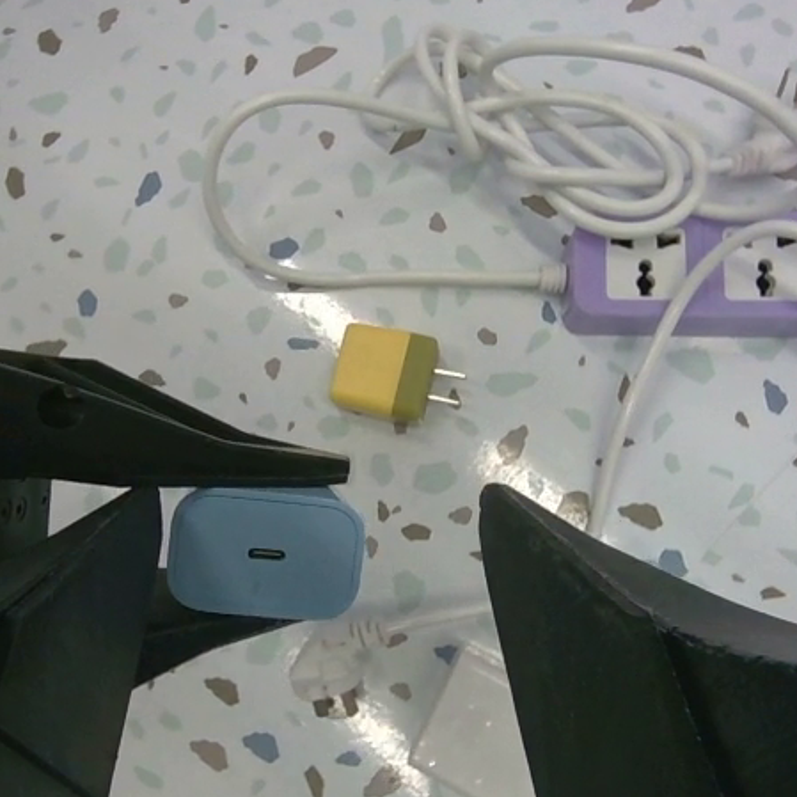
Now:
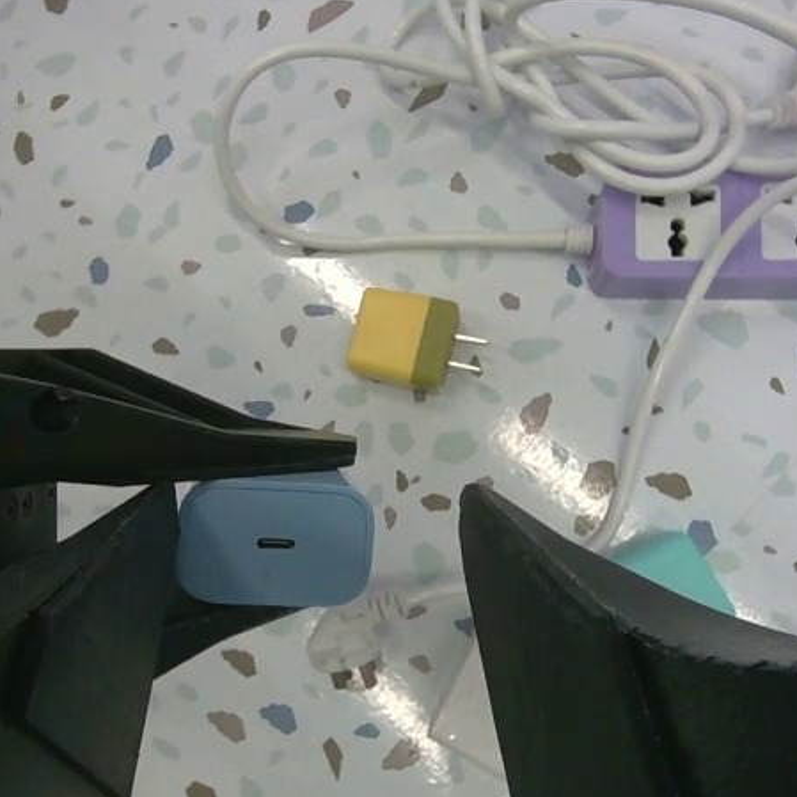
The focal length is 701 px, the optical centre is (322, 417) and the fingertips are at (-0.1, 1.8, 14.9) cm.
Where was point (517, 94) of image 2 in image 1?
[492, 141]
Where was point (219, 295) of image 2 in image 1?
[205, 328]
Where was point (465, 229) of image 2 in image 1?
[444, 267]
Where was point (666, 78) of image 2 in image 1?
[633, 128]
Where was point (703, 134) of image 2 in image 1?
[668, 180]
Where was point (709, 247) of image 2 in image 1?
[675, 287]
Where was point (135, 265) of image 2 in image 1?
[124, 298]
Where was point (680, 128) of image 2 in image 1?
[646, 175]
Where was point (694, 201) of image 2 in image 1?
[661, 244]
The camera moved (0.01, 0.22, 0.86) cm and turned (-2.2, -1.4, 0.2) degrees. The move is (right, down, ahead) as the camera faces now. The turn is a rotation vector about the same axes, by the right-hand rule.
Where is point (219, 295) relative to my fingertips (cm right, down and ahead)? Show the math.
Match in image 1: (205, 328)
Lens distortion: small
Corrected for the turn = (205, 328) rotated by (2.2, 1.4, -0.2) degrees = (222, 301)
Parallax in y = 301 − 295 = 6 px, too small to triangulate
Depth ≈ 36.4 cm
Right of the camera = (x − centre x) × depth / focal length = (219 − 322) × 36.4 / 701 = -5.3 cm
Down from the camera = (y − centre y) × depth / focal length = (295 − 417) × 36.4 / 701 = -6.3 cm
From the fingertips = (right, down, depth) − fingertips = (-5.3, -6.3, 36.4) − (-0.1, 1.8, 14.9) = (-5.2, -8.1, 21.5) cm
Between the fingers? no
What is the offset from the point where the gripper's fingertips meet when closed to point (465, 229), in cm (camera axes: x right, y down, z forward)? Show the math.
Match in image 1: (444, 267)
Lens distortion: small
Corrected for the turn = (444, 267) rotated by (2.2, 1.4, -0.2) degrees = (462, 237)
Parallax in y = 237 − 229 = 8 px, too small to triangulate
Depth ≈ 34.2 cm
Right of the camera = (x − centre x) × depth / focal length = (465 − 322) × 34.2 / 701 = 7.0 cm
Down from the camera = (y − centre y) × depth / focal length = (229 − 417) × 34.2 / 701 = -9.2 cm
From the fingertips = (right, down, depth) − fingertips = (7.0, -9.2, 34.2) − (-0.1, 1.8, 14.9) = (7.1, -11.0, 19.3) cm
Between the fingers? no
